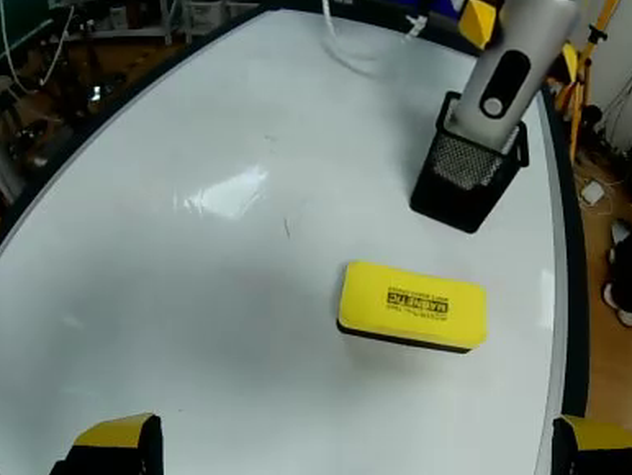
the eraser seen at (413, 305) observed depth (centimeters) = 24.3
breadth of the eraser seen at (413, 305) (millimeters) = 51
